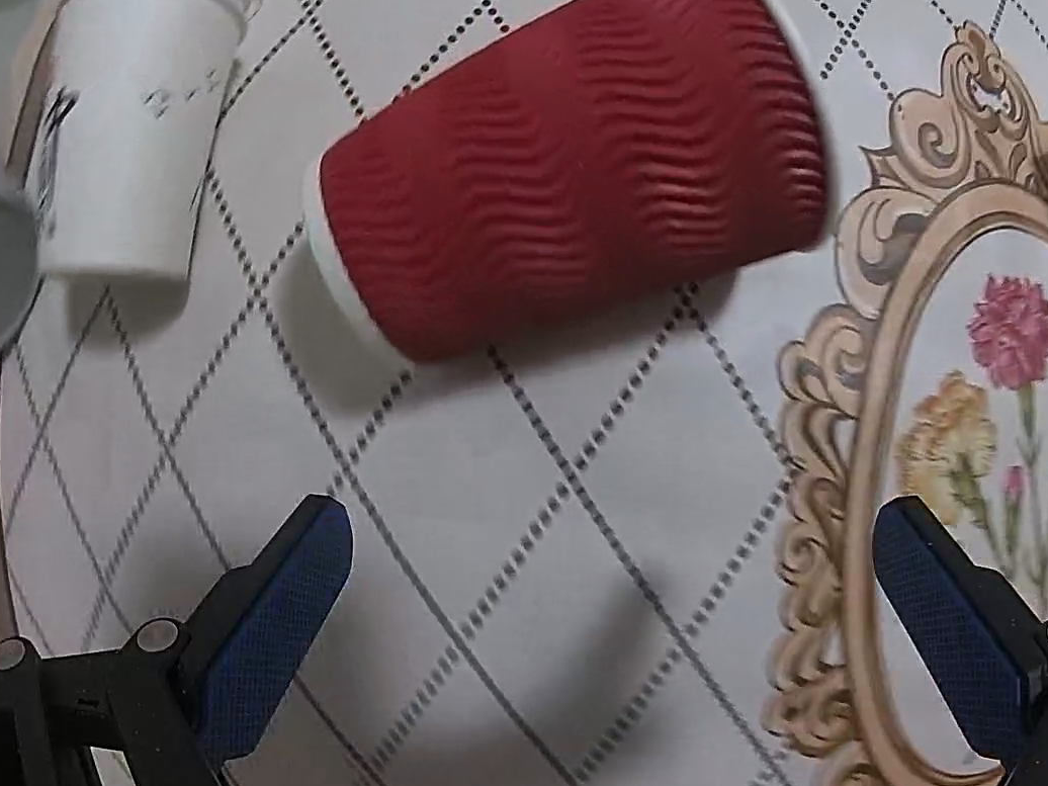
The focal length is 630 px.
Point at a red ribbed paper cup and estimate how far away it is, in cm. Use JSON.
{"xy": [568, 162], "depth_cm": 11.8}
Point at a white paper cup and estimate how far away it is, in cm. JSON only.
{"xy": [133, 132], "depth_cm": 12.9}
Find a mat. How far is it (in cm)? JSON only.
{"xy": [517, 546], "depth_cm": 17.3}
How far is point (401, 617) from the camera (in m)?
0.166
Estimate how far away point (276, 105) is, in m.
0.184
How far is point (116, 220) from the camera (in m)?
0.129
